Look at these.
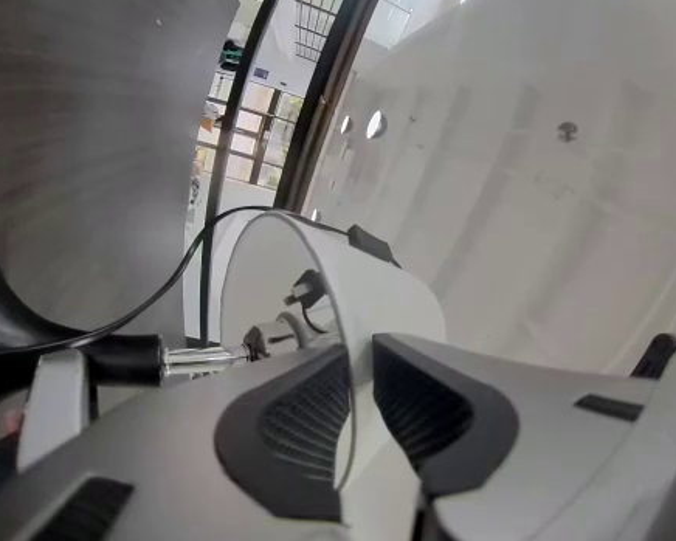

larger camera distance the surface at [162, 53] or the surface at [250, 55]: The surface at [250, 55]
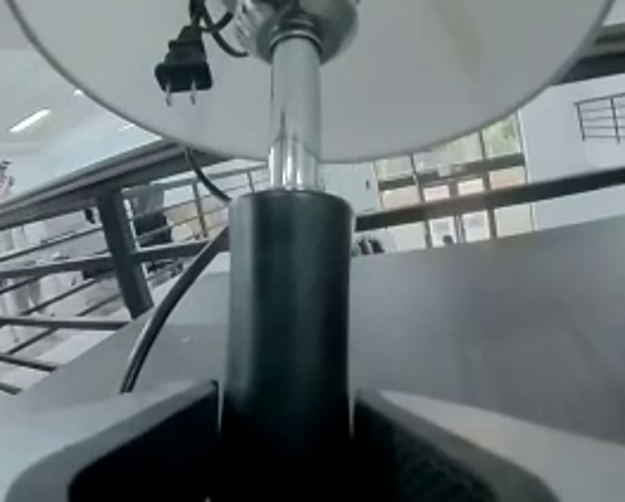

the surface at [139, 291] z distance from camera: 0.825 meters
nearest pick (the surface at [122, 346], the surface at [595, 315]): The surface at [595, 315]
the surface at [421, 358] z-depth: 0.270 meters
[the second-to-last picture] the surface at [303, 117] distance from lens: 0.491 meters
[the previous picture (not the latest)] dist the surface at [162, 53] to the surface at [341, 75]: 0.397 meters
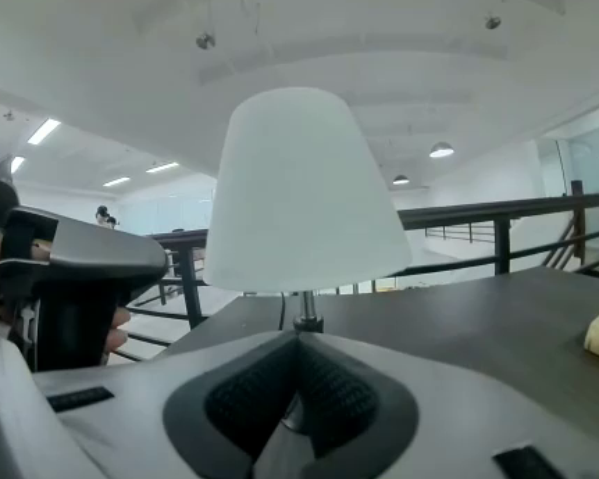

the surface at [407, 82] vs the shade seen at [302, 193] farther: The surface at [407, 82]
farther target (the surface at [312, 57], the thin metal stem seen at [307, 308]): The surface at [312, 57]
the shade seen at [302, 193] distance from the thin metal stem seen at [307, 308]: 0.130 meters
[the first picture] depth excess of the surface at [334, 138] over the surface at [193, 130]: 4.366 meters
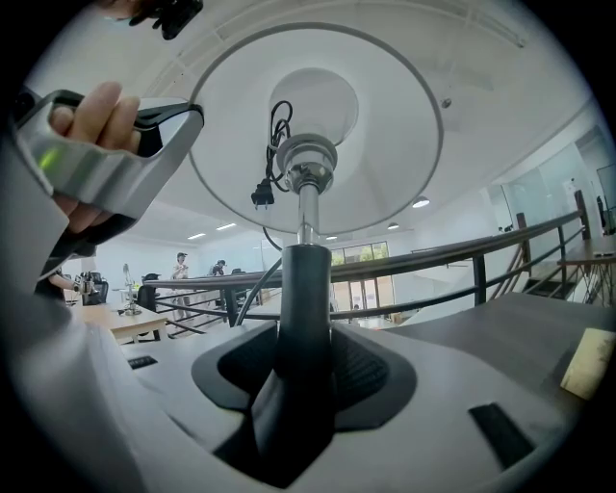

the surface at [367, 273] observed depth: 0.615 meters
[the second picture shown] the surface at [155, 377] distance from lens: 0.307 meters
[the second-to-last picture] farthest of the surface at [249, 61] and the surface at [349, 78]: The surface at [349, 78]
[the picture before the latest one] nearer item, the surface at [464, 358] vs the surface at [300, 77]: The surface at [464, 358]
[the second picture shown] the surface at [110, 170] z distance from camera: 0.720 meters
